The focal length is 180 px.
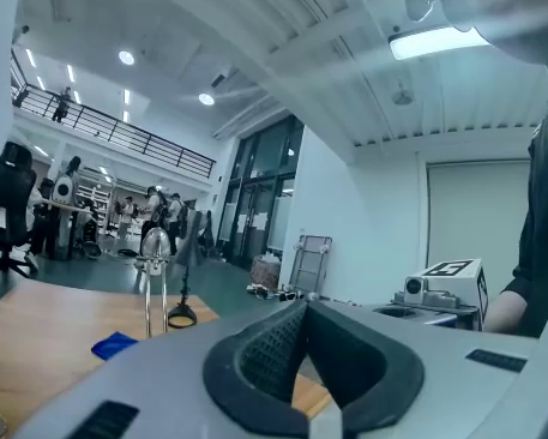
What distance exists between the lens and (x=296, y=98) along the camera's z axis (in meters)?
1.69

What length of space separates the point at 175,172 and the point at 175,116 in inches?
73.46

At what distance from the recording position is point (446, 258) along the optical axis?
62.93 inches

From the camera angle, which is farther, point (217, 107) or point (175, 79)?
point (217, 107)

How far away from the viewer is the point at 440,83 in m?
1.04

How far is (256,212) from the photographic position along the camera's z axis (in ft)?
15.60

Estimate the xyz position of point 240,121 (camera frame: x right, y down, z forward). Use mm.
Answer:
(-1159, -3150, 5500)

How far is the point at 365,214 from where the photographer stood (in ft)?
7.91

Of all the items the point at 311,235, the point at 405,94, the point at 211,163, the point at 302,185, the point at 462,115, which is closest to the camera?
the point at 405,94

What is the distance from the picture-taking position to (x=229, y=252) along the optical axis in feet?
16.77

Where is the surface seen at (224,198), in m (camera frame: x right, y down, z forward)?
(-1.634, -0.687, 6.000)

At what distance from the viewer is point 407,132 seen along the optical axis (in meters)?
1.94

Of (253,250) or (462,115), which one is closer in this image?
(462,115)

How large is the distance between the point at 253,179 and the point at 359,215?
11.053ft

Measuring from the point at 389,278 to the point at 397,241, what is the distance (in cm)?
50.5

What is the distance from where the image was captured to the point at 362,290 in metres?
2.19

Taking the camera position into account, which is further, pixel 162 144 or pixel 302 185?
pixel 162 144

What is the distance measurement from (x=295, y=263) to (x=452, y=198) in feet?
8.43

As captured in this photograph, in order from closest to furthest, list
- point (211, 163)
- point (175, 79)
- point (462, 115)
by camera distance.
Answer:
point (462, 115)
point (175, 79)
point (211, 163)

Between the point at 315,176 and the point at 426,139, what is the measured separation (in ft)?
6.26

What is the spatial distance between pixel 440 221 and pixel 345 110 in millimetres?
1875

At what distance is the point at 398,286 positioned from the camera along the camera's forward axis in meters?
1.89

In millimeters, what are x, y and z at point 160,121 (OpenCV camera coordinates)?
(-3819, -3121, 5170)
